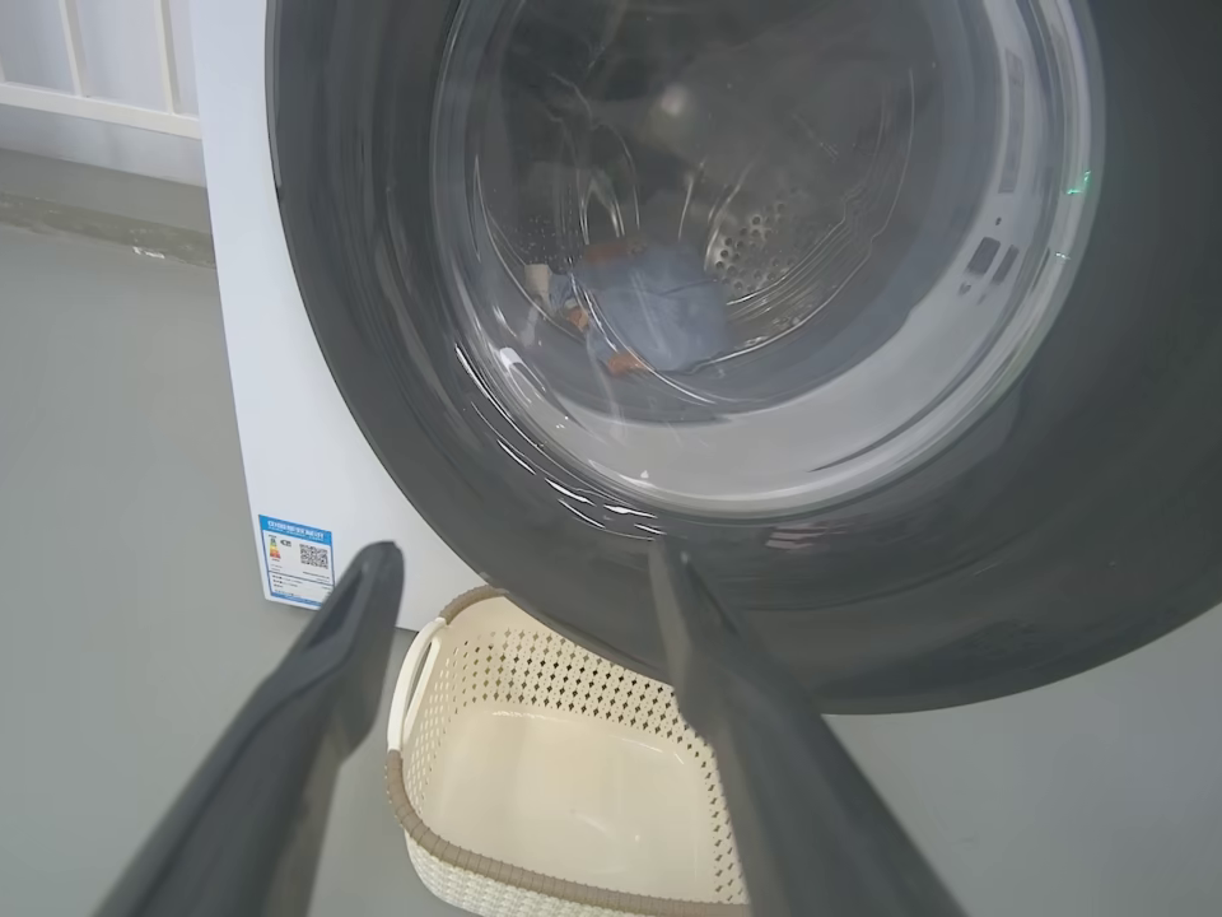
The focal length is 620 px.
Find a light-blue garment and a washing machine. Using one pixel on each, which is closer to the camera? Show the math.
Light-blue garment: at (649, 288), depth ≈ 48.4 cm
Washing machine: at (791, 383), depth ≈ 43.6 cm
Depths: 43.6 < 48.4
Closer to the camera: washing machine
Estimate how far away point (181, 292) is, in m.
1.068
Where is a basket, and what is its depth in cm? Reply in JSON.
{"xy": [553, 781], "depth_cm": 53.5}
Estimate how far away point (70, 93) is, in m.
1.081
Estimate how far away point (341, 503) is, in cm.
51.7
